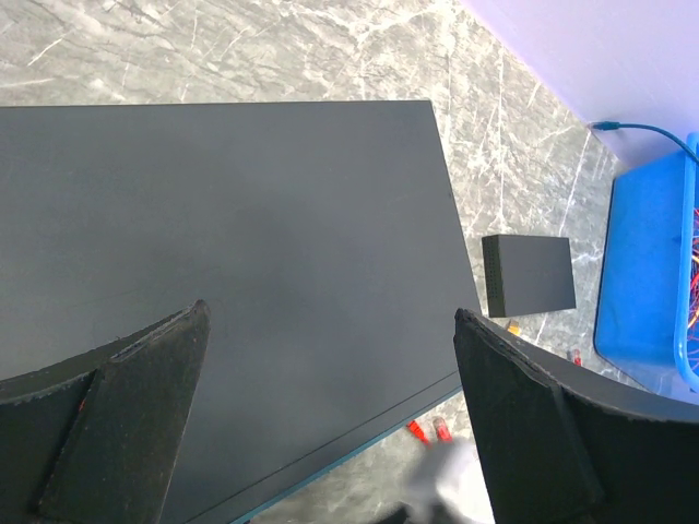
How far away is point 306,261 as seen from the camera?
33.7 centimetres

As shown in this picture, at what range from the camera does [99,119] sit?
10.41 inches

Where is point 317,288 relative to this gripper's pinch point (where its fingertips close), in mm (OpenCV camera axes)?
(-18, 1, 190)

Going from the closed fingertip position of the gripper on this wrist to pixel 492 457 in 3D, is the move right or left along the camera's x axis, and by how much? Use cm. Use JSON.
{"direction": "right", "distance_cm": 4.4}

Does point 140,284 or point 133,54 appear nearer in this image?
point 140,284

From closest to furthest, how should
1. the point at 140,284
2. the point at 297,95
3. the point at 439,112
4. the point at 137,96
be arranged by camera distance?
the point at 140,284, the point at 137,96, the point at 297,95, the point at 439,112

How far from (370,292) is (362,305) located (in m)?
0.01

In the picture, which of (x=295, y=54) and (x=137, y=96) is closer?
(x=137, y=96)

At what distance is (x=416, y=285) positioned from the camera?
1.310ft

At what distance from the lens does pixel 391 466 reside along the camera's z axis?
414mm

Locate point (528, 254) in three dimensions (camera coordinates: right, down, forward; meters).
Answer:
(0.226, -0.012, 0.534)

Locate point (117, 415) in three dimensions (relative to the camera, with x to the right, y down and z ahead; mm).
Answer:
(-50, 33, 91)

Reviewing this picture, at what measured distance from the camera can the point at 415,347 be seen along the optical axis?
1.281 feet

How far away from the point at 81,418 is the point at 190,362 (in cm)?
5.4

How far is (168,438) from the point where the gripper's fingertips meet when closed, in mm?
62

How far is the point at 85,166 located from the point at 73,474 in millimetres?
233

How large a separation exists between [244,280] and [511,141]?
1.468ft

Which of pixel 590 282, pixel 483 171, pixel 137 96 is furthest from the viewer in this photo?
pixel 590 282

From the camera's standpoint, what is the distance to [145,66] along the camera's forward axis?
32.6cm

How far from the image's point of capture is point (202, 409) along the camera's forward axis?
282 millimetres

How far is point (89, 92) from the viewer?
303 mm

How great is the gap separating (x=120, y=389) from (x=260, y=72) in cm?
35.2

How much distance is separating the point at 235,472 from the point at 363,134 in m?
0.29

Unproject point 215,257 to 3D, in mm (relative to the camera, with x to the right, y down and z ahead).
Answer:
(-92, -5, 297)

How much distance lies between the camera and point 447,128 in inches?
20.23

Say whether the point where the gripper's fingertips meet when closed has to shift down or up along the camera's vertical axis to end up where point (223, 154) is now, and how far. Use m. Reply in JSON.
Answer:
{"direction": "up", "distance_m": 0.097}

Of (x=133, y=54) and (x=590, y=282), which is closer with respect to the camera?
(x=133, y=54)
